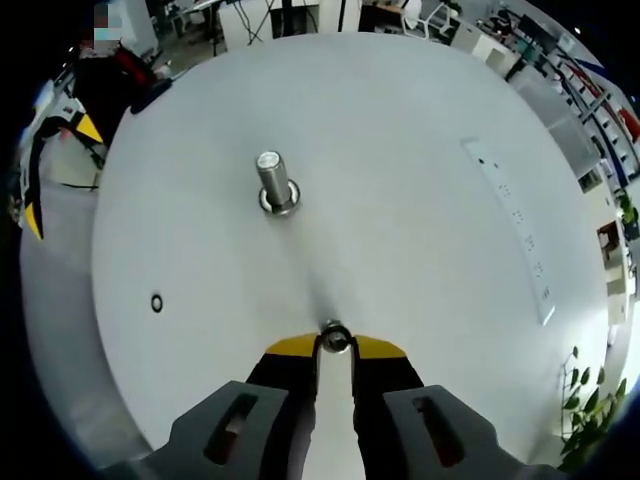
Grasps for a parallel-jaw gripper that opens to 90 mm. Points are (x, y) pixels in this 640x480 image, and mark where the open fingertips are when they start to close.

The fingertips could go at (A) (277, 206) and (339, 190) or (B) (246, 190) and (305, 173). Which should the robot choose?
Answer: B

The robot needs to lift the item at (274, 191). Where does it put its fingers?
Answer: [[251, 194], [301, 177]]

